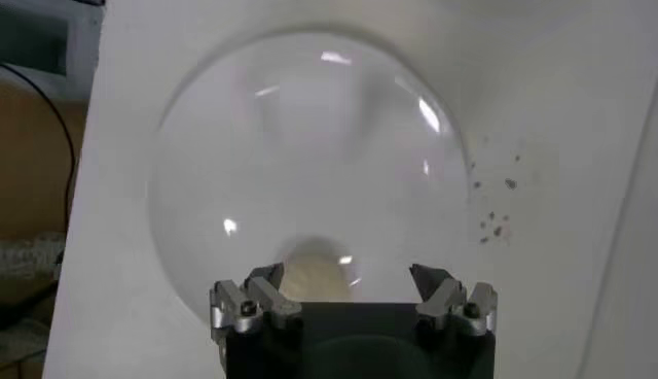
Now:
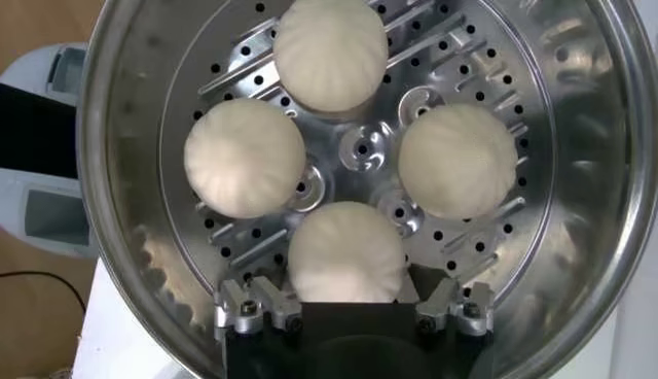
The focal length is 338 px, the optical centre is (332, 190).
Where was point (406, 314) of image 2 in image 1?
on the gripper
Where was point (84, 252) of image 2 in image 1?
[62, 87]
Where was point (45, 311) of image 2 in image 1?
[16, 172]
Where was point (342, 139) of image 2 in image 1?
out of view
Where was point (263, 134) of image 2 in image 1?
out of view
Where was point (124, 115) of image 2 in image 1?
out of view
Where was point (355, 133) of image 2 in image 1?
out of view
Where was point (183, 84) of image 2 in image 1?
out of view
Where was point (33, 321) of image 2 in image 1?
[3, 183]
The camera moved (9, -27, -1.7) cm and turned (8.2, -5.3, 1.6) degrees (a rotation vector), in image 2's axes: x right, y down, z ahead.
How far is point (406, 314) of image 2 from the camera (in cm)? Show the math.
In image 1: it moves with the camera, so can't triangulate
Depth by eye: about 15.6 cm
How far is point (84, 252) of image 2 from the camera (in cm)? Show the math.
In image 1: (62, 87)
Lens distortion: small
Corrected for the turn = (62, 87) rotated by (-8.2, 5.3, -1.6) degrees = (115, 149)
Disparity in y = 149 - 252 = -103 px
Pixels from centre = 149 - 190 = -41 px
Depth = (focal length * move down - pixels from centre * move ahead) / disparity = (338 * (-27) - (-41) * (-1.7)) / (-103) = (-9126 - 69.7) / (-103) = -9195.7 / (-103) = 89.3 cm
